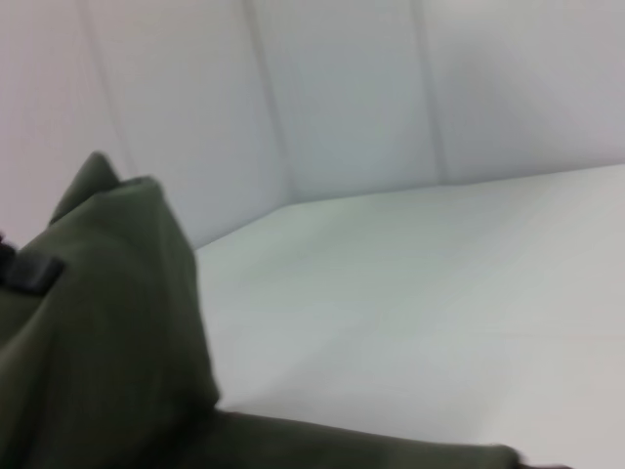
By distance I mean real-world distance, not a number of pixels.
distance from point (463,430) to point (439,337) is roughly 0.142 m
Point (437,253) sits 0.739 m from the camera.
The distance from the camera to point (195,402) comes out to 0.419 m.
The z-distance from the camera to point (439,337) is 0.513 m.
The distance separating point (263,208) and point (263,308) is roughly 0.608 m.
